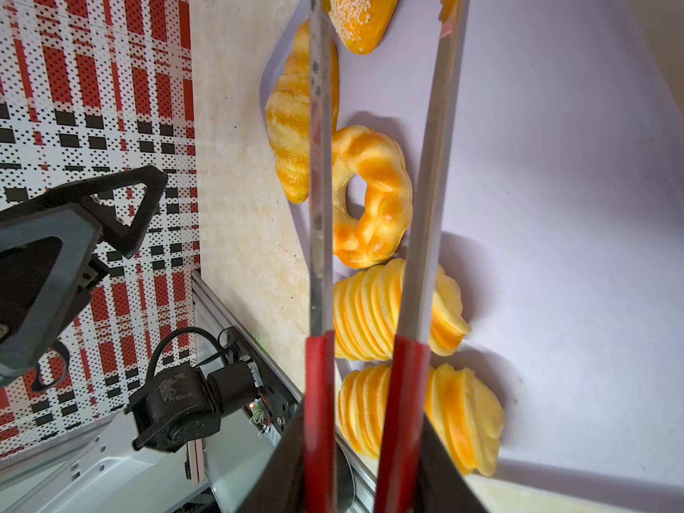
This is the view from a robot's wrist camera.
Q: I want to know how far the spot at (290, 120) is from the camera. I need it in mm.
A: Estimated at 237 mm.
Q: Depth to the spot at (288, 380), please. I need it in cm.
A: The spot at (288, 380) sits about 40.4 cm away.
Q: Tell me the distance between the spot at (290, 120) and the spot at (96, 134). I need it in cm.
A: Roughly 45.7 cm.
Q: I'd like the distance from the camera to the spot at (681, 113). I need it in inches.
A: About 4.2 in.
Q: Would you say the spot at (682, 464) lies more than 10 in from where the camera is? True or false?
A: false
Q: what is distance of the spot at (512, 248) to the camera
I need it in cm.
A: The depth is 16.2 cm.
